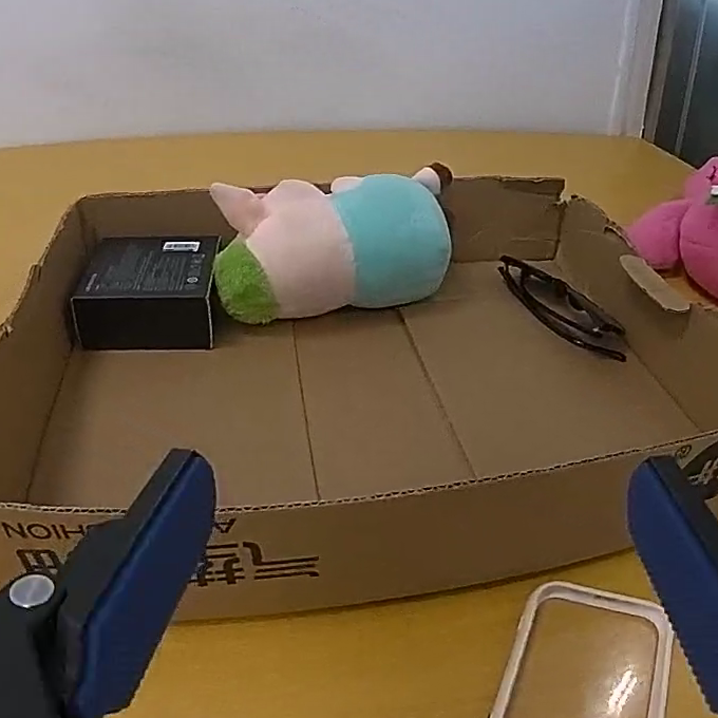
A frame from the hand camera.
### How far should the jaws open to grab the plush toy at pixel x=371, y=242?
Roughly 84 millimeters.

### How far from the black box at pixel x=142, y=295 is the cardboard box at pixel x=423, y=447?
Roughly 212 millimeters.

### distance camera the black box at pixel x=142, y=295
Roughly 409 millimeters.

